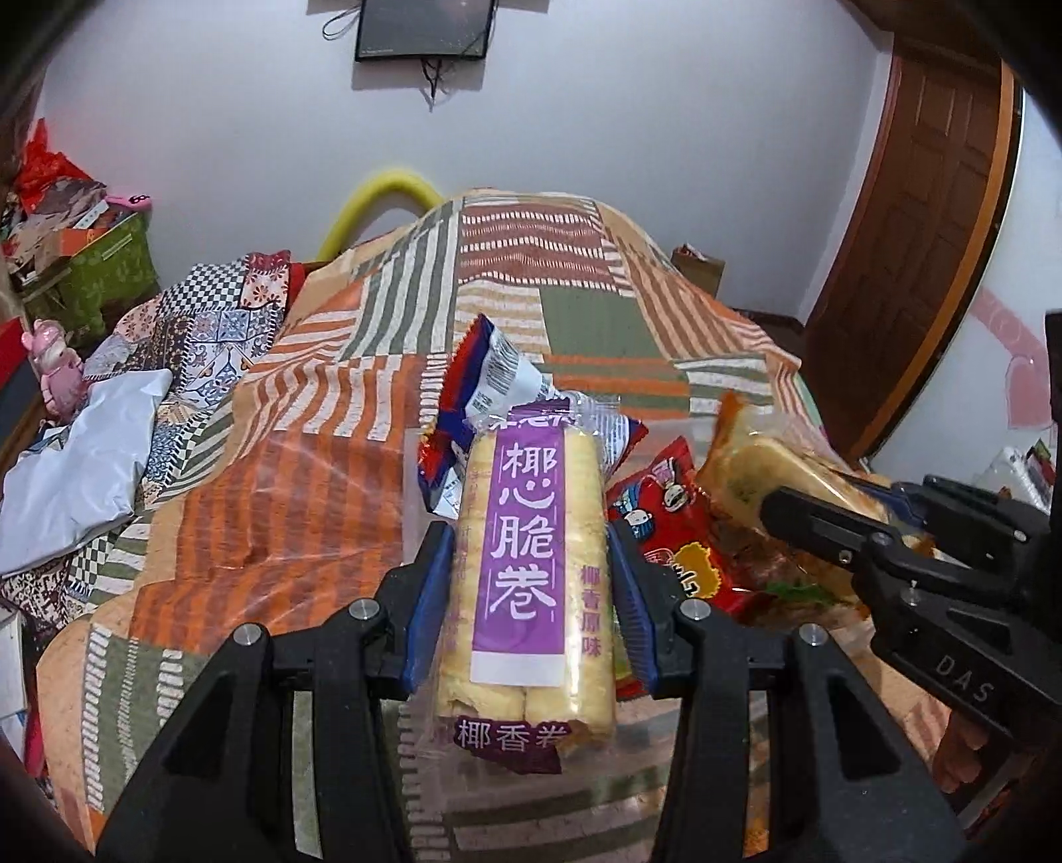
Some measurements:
What's the purple label seen at <518, 633>'s width? Reply in plain English.
Answer: Just about 20 mm.
Where along the depth axis is the red snack bag seen at <662, 502>, counting from the camera? Reply in plain English.
Answer: 190 mm or so.
